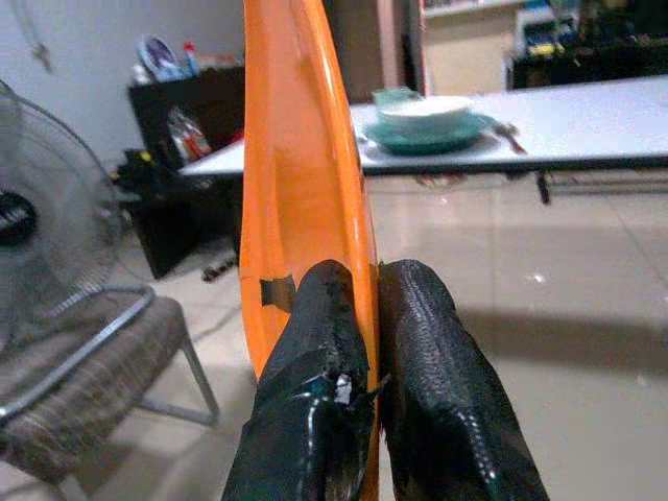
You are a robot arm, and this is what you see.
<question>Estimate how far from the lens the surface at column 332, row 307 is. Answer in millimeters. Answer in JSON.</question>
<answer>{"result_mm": 71}</answer>
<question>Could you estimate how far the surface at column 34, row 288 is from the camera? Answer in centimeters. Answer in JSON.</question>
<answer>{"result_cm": 77.4}</answer>
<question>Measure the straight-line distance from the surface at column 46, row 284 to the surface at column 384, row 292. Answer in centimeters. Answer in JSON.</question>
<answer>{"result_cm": 89.0}</answer>
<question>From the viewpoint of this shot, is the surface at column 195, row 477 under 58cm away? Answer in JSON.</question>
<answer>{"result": false}</answer>
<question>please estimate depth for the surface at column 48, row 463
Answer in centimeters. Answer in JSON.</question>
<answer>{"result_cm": 73.0}</answer>
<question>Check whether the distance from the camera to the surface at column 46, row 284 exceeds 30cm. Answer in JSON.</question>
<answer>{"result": true}</answer>
